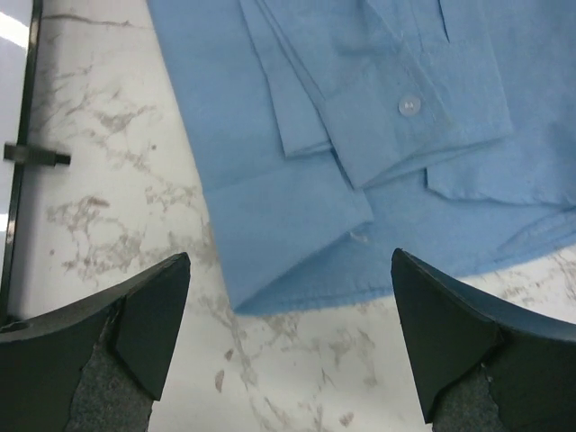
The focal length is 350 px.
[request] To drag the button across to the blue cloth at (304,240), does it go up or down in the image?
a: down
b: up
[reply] a
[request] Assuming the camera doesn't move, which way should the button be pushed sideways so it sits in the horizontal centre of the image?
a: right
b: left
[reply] b
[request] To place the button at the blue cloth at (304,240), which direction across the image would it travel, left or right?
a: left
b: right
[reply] a
